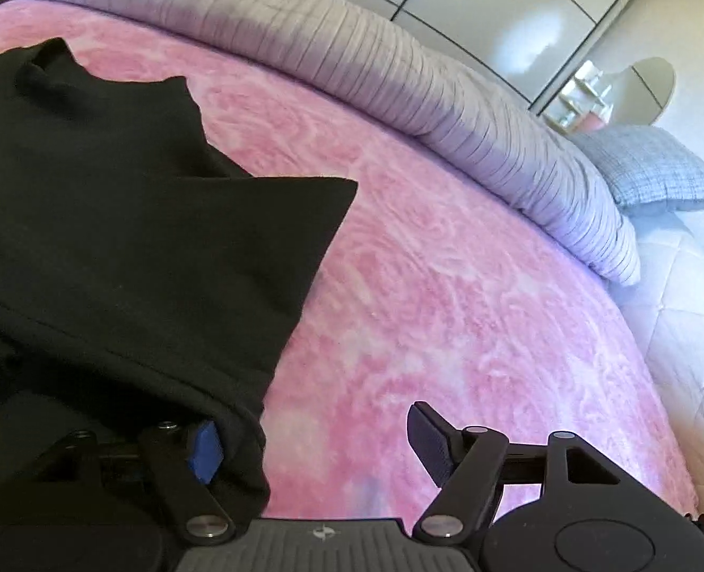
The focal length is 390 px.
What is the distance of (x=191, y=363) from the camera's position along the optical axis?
12.2cm

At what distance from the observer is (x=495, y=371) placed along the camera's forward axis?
0.28 metres

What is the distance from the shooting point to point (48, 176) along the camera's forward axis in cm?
16.2

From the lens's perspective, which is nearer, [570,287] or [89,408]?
[89,408]

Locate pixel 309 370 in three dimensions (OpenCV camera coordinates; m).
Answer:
(-0.020, 0.040, 0.184)

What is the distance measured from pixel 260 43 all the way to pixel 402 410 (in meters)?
0.52

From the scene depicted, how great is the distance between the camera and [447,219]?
0.43 metres

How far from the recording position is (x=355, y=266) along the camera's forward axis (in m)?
0.27

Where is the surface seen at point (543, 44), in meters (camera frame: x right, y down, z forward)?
(0.965, -1.223, 1.550)

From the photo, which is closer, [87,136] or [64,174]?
[64,174]

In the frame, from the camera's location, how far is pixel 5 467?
0.260 ft

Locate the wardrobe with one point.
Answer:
(514, 8)

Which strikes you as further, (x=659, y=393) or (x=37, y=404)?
(x=659, y=393)

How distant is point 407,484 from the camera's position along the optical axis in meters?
0.17

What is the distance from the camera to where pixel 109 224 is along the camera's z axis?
0.540 ft

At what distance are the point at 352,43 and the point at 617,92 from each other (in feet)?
5.76

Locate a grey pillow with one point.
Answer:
(648, 168)

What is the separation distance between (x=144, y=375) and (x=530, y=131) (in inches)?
27.74

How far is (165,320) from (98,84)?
23.6cm
